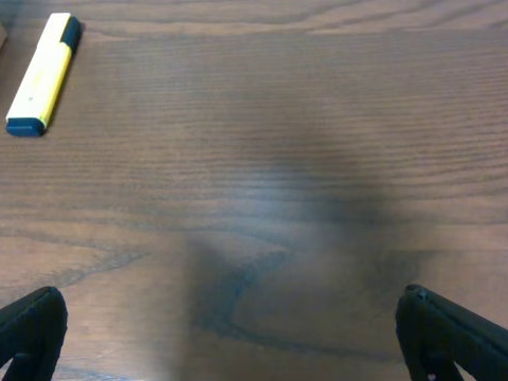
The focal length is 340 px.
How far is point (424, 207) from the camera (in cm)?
19.6
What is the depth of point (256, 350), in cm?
16.5
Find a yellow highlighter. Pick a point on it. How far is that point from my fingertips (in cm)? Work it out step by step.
Where the fingertips would meet: pixel (226, 315), depth: about 9.5 cm
Yellow highlighter: pixel (30, 112), depth: about 22.8 cm
Ahead = object depth - fingertip depth = 22.8 - 9.5 = 13.3 cm
Right of the fingertips: about -13.2 cm
Down from the fingertips: about -8.6 cm
Distance = sqrt(ahead^2 + right^2 + down^2) = sqrt(13.3^2 + (-13.2)^2 + (-8.6)^2) = 20.6 cm
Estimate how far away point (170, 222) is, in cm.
19.9
